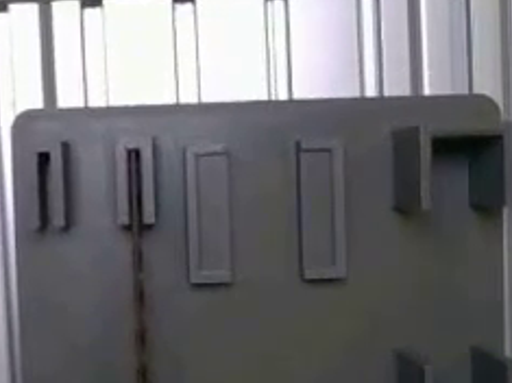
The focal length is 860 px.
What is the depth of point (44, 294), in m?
0.36
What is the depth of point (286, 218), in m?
0.36
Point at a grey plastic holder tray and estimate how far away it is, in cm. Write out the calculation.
Pixel: (321, 236)
Opposite edges: (22, 359), (502, 344)
Size in the image = √((502 - 22)² + (359 - 344)²) = 480 px
Real size ≈ 20.4 cm
Depth = focal length · real size / size in the image = 860 · 20.4 / 480 = 36.5 cm
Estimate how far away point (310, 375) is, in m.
0.37
